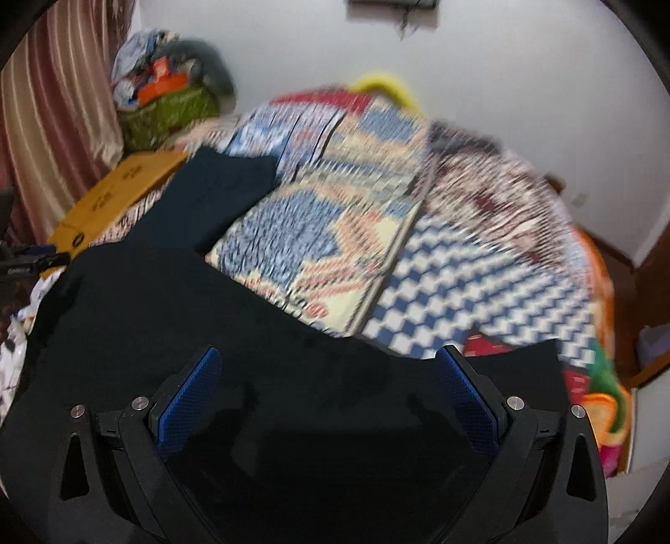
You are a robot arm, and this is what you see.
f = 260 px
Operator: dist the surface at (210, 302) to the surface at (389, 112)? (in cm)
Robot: 53.5 cm
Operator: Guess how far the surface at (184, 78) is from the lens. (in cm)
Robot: 94.9 cm
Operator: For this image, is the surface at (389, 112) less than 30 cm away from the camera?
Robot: no
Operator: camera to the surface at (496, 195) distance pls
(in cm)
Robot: 30.7 cm
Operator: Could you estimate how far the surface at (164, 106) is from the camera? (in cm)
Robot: 92.9 cm
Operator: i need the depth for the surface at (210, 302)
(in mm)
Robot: 187 mm
